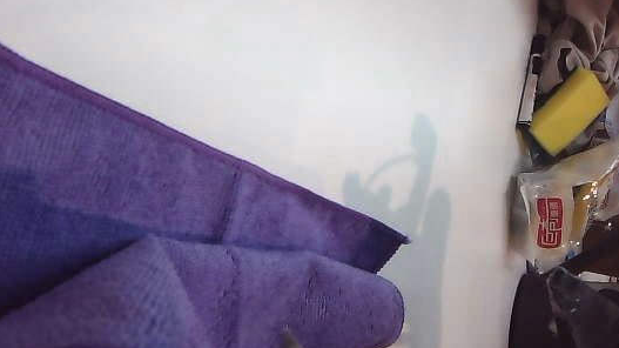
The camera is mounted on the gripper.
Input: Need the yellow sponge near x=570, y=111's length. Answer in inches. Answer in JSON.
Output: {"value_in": 4.4}
